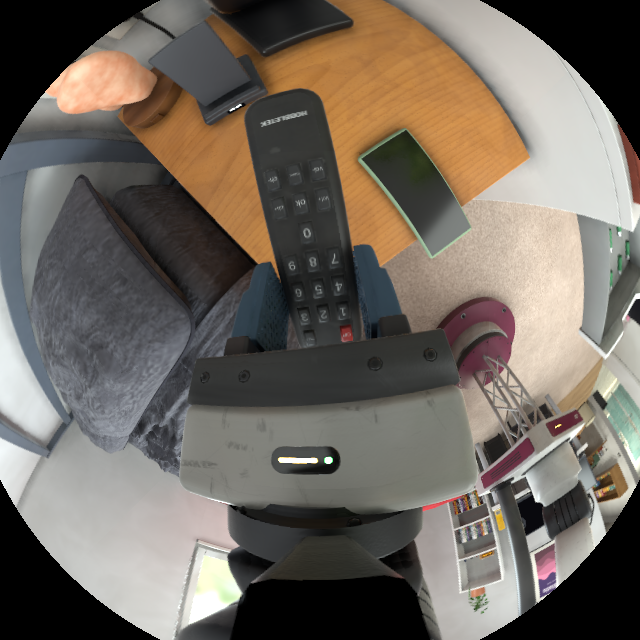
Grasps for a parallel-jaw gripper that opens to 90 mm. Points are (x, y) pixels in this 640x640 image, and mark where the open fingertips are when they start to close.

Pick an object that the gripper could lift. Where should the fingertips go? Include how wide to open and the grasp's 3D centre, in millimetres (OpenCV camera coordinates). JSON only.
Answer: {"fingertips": [[388, 214], [446, 173]], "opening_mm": 90, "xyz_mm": [108, -138, 188]}

